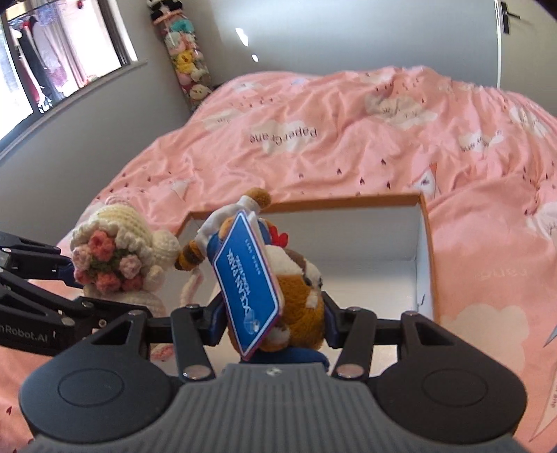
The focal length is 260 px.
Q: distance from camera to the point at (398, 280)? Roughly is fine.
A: approximately 30 centimetres
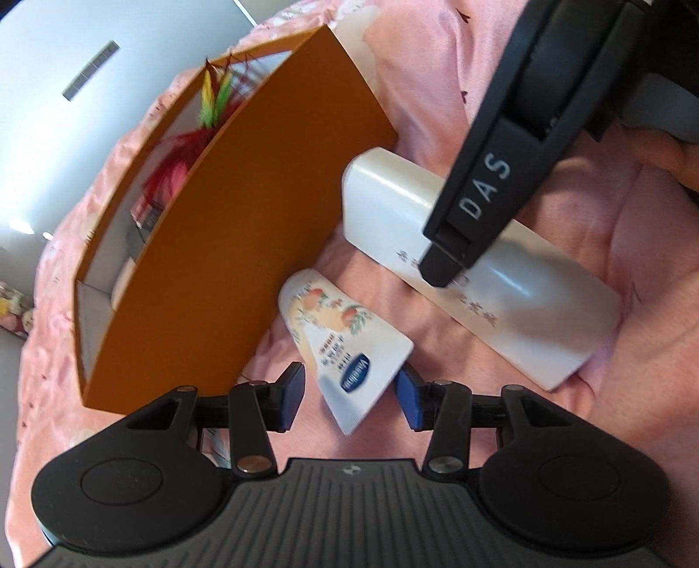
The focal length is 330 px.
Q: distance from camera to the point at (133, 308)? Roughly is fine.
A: approximately 15 centimetres
